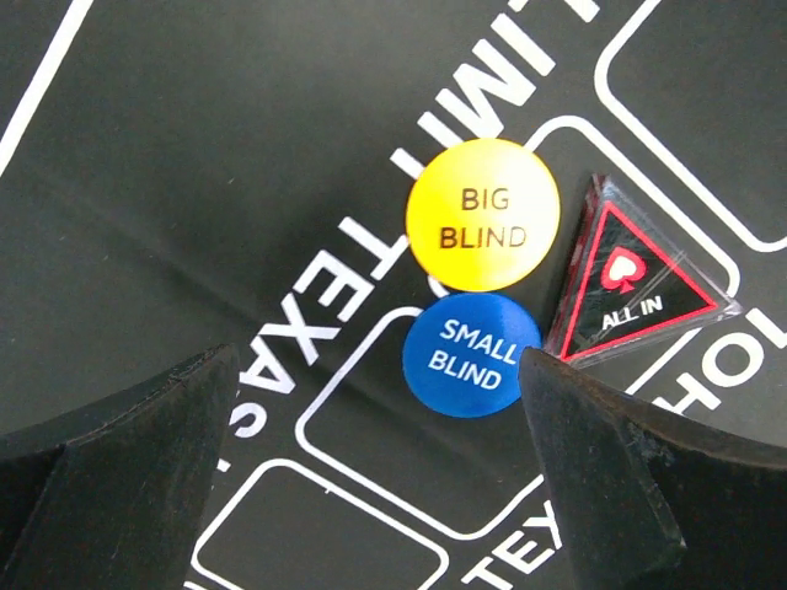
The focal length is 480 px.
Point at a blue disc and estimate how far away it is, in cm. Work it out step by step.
Pixel: (465, 343)
Endpoints: (443, 413), (493, 293)
Apparent span = sqrt((493 - 443)**2 + (413 - 293)**2) = 130 px
True span ~ 4.8 cm
Depth = focal length * true span / apparent span = 480 * 4.8 / 130 = 17.7 cm
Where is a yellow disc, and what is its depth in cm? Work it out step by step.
Pixel: (482, 220)
Endpoints: (406, 215), (558, 215)
Apparent span = 558 - 406 = 152 px
True span ~ 4.9 cm
Depth = focal length * true span / apparent span = 480 * 4.9 / 152 = 15.5 cm
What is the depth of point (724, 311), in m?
0.165
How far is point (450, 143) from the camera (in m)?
0.149
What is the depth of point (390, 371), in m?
0.175
